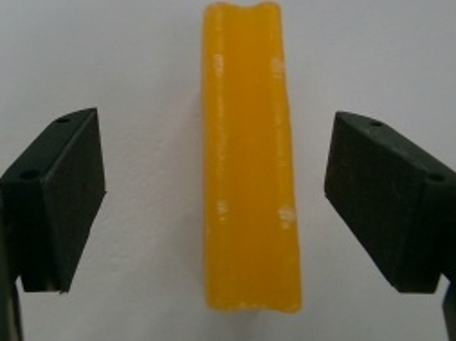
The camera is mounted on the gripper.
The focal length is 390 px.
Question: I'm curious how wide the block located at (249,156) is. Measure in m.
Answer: about 0.030 m

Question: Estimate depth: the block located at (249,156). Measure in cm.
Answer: about 13.1 cm

